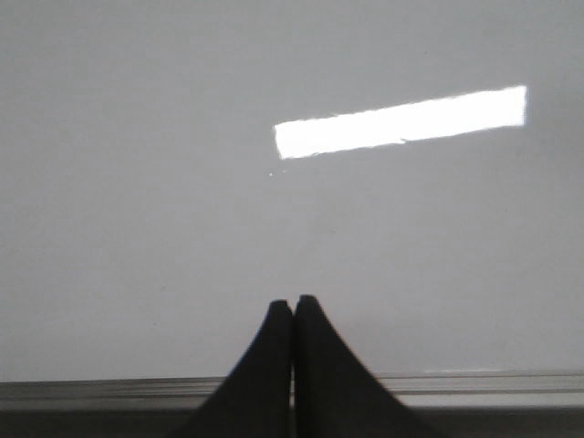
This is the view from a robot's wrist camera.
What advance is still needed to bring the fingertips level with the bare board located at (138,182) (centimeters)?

21.1 cm

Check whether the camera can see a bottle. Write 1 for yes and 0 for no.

0

